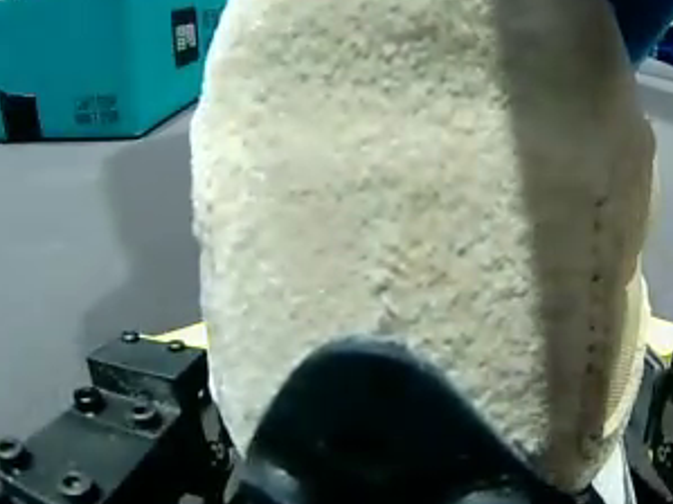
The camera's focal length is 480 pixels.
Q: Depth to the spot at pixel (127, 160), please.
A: ~13.0 inches
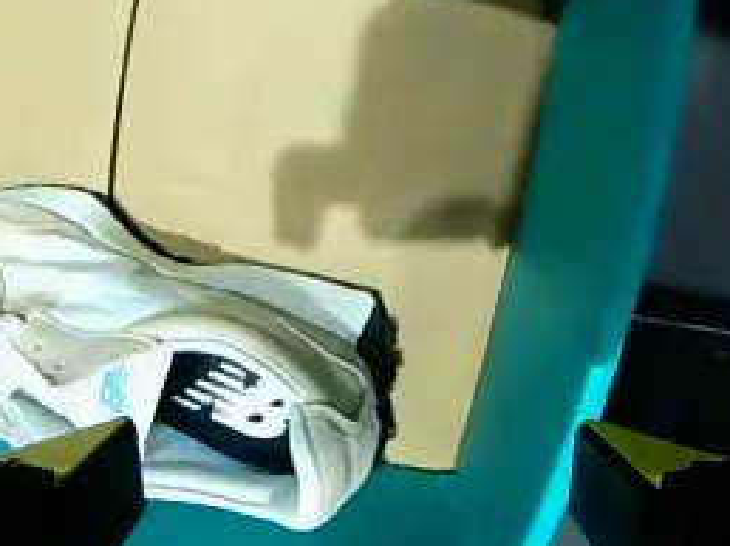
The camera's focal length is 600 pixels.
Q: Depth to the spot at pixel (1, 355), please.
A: ~8.7 inches
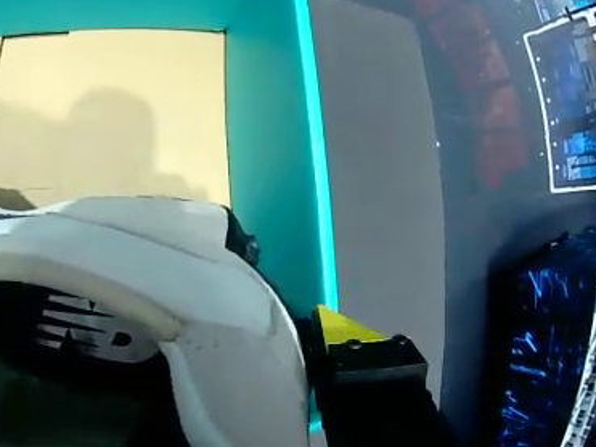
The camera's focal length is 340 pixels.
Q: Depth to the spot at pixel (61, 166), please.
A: ~8.4 inches
